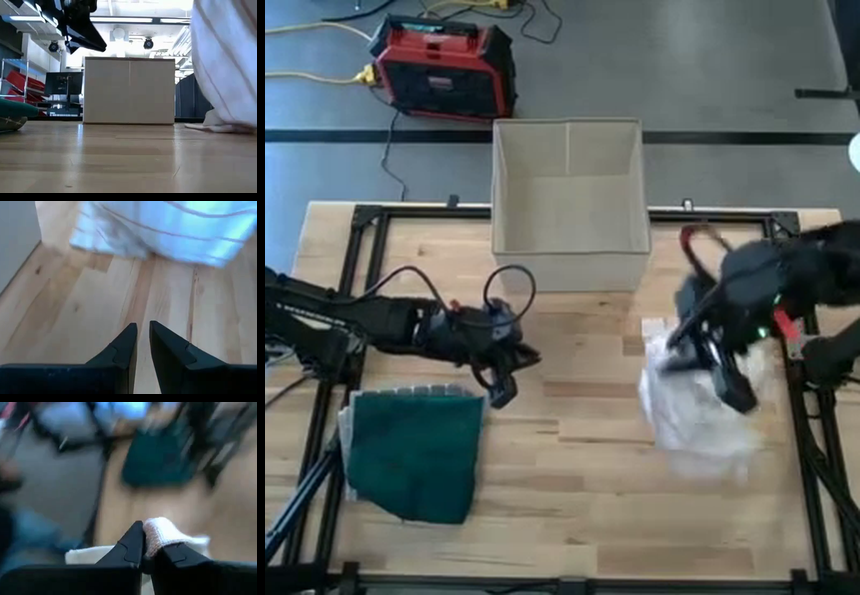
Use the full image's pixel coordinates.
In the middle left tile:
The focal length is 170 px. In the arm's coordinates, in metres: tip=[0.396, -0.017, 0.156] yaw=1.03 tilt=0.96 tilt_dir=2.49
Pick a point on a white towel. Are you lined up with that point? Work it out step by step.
White towel: at (172, 227)
Where the gripper would land if it went straight down: (119, 377)
Error right in the image ~ 0.077 m
Error up in the image ~ 0.234 m
Image right, in the arm's axes = (cos(yaw), sin(yaw)) = (cos(1.03), sin(1.03)) = (0.515, 0.857)
Image up, in the arm's axes = (-sin(yaw), cos(yaw)) = (-0.857, 0.515)
Move = error right * image right + error up * image up = 0.077 * (0.515, 0.857) + 0.234 * (-0.857, 0.515) = (-0.161, 0.186) m
Goal = tip + move = (0.396, -0.017) + (-0.161, 0.186) = (0.235, 0.169) m
Length of the move = sqrt((-0.161)**2 + 0.186**2) = 0.246 m
Lined up (within 0.02 m)? 0.246 >= 0.02, so no
